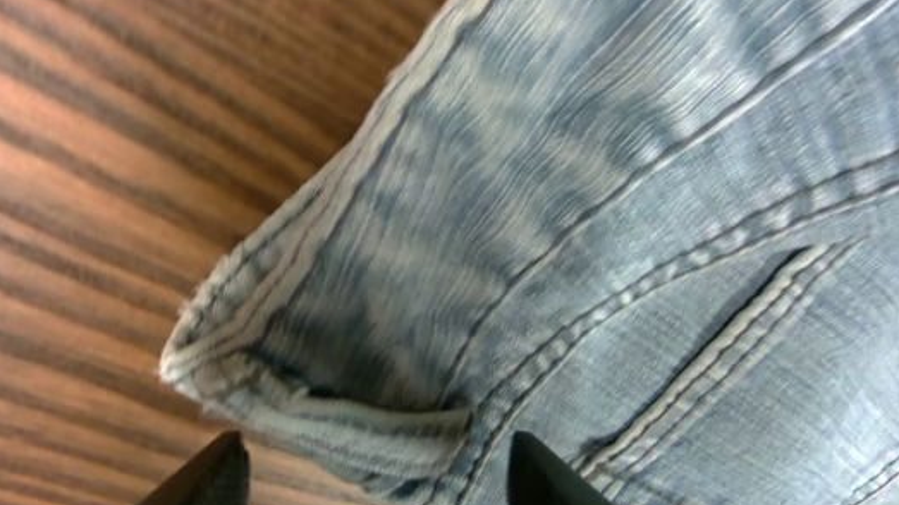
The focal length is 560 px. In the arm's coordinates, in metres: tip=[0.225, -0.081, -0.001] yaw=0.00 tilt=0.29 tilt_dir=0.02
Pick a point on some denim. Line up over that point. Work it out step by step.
Denim: pixel (597, 258)
Where the gripper would land: (377, 459)
Offset right in the image ~ 0.034 m
Offset up in the image ~ 0.035 m
Image right, in the arm's axes = (cos(yaw), sin(yaw)) = (cos(0.00), sin(0.00)) = (1.000, 0.000)
Image up, in the arm's axes = (-sin(yaw), cos(yaw)) = (0.000, 1.000)
Move = offset right * image right + offset up * image up = 0.034 * (1.000, 0.000) + 0.035 * (0.000, 1.000) = (0.034, 0.035) m
Goal = tip + move = (0.225, -0.081) + (0.034, 0.035) = (0.259, -0.046) m
Length of the move = sqrt(0.034**2 + 0.035**2) = 0.049 m
Lined up before the move (within 0.02 m)? 0.049 >= 0.02, so no
